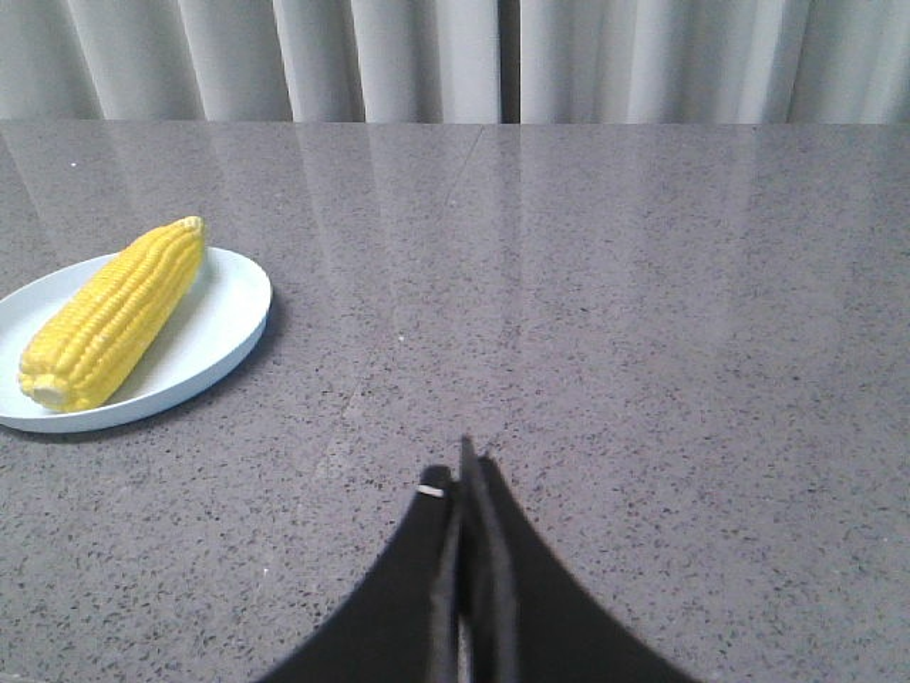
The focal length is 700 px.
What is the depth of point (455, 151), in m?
0.691
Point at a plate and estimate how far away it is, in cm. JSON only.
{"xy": [216, 326], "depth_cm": 44.7}
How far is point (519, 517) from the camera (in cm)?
9.3
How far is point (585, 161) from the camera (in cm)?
65.0
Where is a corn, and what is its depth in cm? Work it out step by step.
Location: (87, 349)
Endpoints: (88, 281), (150, 344)
Span in pixels = √((150 − 88)² + (344 − 281)²) = 88 px
Actual span ≈ 5.0 cm
Distance = focal length × actual span ÷ span in pixels = 700 × 5.0 ÷ 88 = 39.8 cm
